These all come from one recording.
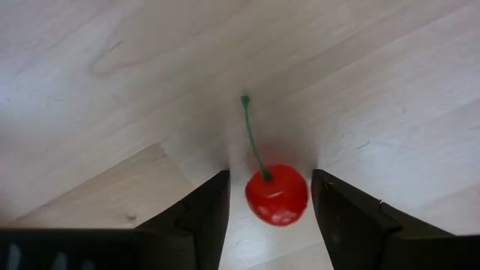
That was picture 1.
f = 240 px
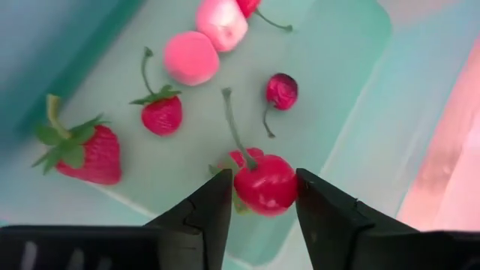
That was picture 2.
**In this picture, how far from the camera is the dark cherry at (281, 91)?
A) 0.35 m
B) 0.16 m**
B

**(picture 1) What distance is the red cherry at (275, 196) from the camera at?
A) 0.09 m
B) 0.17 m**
A

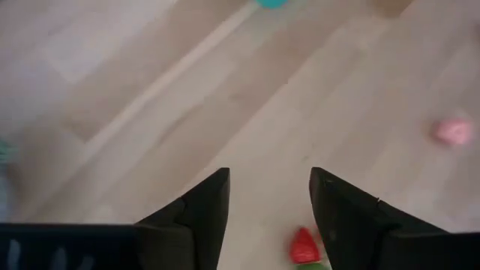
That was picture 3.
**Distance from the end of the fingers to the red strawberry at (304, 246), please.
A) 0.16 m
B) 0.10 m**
A

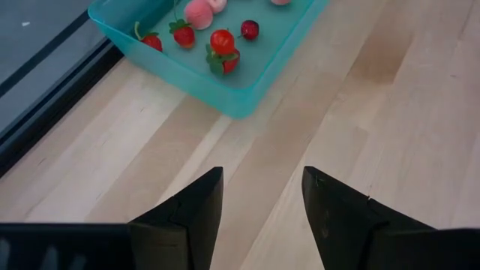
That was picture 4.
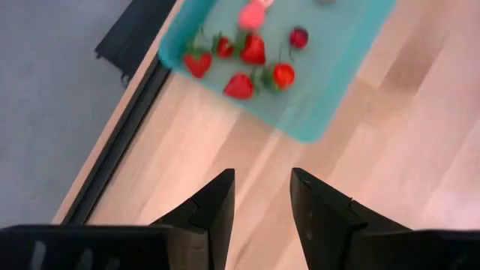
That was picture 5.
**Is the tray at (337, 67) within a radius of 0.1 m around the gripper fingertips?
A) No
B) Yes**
A

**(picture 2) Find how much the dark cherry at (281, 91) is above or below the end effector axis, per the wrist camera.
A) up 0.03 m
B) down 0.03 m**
A

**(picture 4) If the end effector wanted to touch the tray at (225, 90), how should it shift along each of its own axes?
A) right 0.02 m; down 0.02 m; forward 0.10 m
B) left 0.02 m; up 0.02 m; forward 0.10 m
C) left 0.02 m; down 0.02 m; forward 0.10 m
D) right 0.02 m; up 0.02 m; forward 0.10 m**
B

